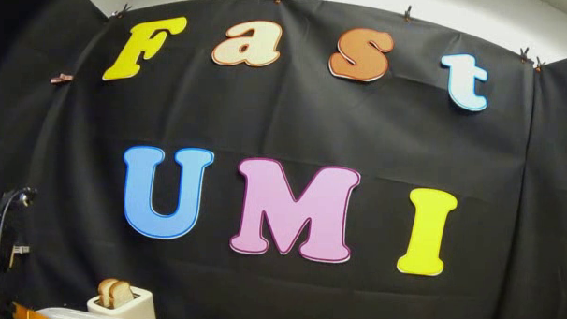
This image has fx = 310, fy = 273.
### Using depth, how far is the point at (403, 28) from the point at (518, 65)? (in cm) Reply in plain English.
Straight line: 60.7 cm.

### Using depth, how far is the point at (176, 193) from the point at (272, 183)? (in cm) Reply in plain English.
Straight line: 31.3 cm.

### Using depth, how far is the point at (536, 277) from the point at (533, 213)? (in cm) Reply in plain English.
Straight line: 27.0 cm.

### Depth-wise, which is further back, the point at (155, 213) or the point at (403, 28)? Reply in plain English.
That's the point at (403, 28).

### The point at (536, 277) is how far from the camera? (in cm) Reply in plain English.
Roughly 63.1 cm.

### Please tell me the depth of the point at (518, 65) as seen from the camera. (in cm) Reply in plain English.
Depth: 106.7 cm.

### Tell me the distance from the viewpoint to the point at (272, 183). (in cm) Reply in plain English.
Depth: 88.9 cm.

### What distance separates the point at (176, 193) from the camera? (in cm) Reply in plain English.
That's 90.1 cm.

